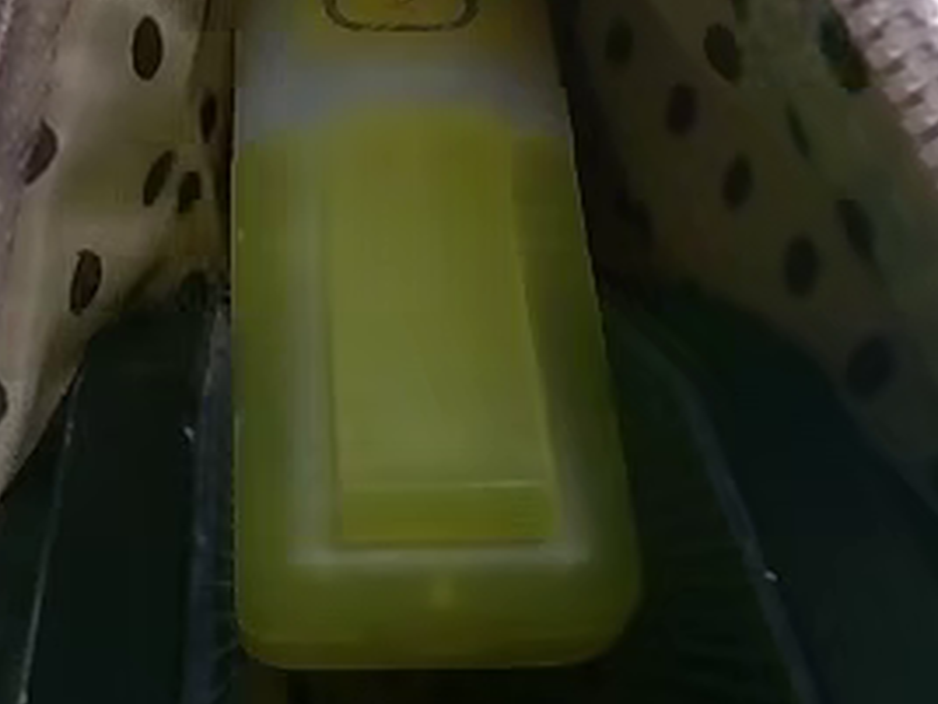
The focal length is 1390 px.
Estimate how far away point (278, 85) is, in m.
0.098
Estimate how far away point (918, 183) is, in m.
0.071
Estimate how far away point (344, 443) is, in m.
0.084
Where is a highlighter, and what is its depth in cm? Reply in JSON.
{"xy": [432, 492], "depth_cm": 8.2}
